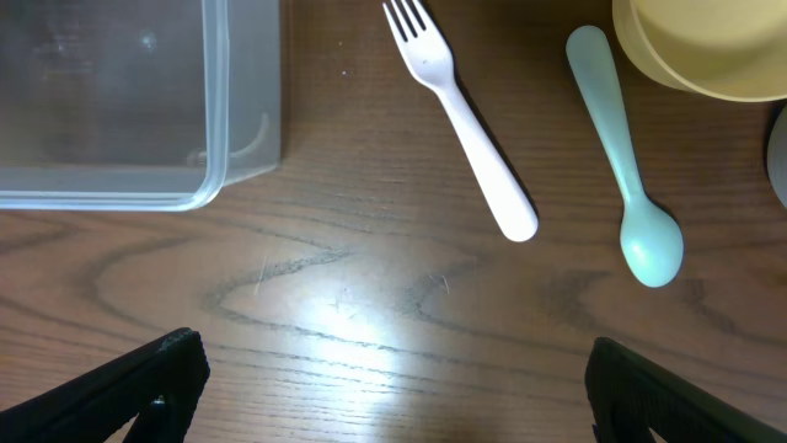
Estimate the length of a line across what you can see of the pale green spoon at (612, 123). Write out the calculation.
Actual span: about 15.8 cm
Edges: (580, 27), (665, 283)
Span in the image = sqrt((665 - 580)^2 + (283 - 27)^2) = 270 px
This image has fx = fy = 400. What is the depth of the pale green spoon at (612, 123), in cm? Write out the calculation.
Distance from the camera = focal length * actual span / span in the image = 400 * 15.8 / 270 = 23.4 cm
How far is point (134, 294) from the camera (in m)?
0.28
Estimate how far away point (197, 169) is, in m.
0.26
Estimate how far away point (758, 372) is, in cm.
24.9
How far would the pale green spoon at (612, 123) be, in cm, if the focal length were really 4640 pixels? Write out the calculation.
Distance from the camera = focal length * actual span / span in the image = 4640 * 15.8 / 270 = 271.5 cm
